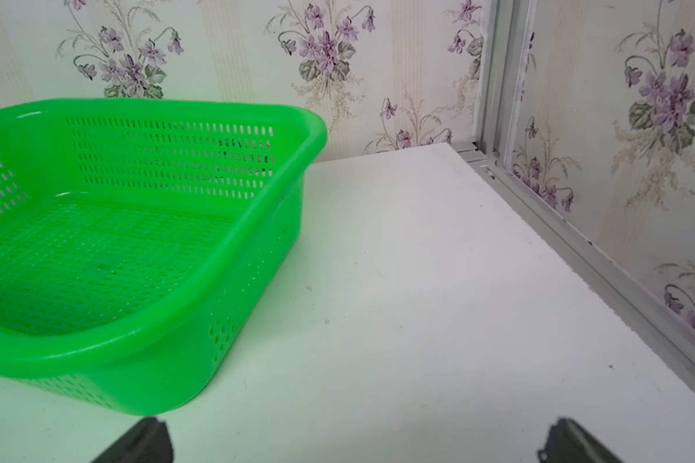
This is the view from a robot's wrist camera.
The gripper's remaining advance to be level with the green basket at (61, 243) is 0.257 m.
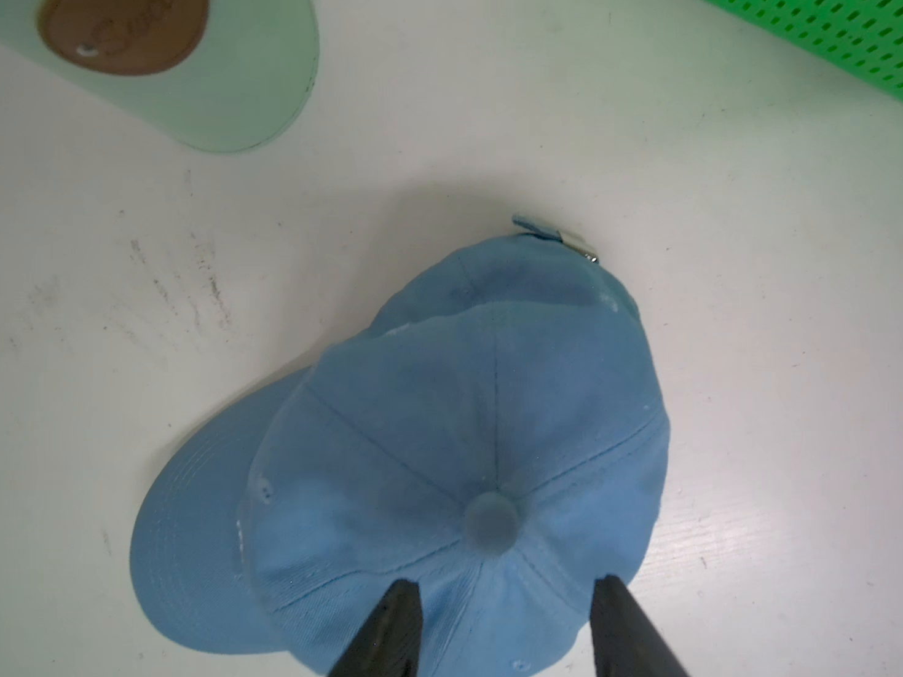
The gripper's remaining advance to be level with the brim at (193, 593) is 0.096 m.
